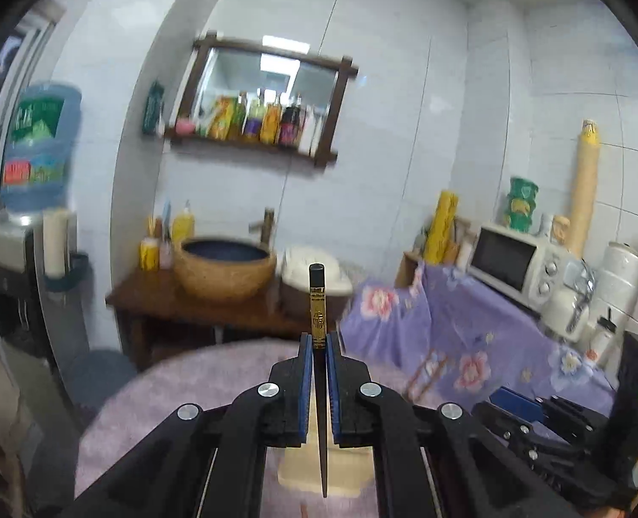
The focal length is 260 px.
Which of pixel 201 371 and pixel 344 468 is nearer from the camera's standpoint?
pixel 344 468

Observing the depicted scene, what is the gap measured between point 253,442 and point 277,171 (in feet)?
3.785

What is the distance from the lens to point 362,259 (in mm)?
1337

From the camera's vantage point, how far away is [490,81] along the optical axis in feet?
3.163

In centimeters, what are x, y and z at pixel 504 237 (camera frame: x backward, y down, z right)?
(-85.5, -9.8, 74.2)

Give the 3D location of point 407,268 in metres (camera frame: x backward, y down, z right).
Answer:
(-1.348, 0.047, 0.477)

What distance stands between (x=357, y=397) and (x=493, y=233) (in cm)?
111.3

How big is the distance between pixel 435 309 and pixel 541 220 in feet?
2.211

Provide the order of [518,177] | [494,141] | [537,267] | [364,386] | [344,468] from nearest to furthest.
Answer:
1. [364,386]
2. [344,468]
3. [537,267]
4. [518,177]
5. [494,141]

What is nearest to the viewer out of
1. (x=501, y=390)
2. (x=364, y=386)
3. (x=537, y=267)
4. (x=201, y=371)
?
(x=364, y=386)

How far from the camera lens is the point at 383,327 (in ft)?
2.780

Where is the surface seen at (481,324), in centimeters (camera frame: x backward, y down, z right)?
(-79.2, 23.1, 59.1)

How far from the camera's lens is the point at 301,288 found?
76.3 centimetres

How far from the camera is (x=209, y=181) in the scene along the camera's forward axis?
1045 mm

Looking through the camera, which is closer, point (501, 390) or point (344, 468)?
point (501, 390)

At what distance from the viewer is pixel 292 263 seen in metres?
0.786

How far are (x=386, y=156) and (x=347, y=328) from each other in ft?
2.825

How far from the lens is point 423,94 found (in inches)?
44.89

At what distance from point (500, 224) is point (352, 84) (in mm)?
955

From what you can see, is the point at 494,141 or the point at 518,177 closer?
the point at 518,177

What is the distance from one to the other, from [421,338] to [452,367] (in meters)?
0.182

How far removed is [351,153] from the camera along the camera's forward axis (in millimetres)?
1162

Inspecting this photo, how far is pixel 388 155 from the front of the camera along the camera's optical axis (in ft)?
3.952
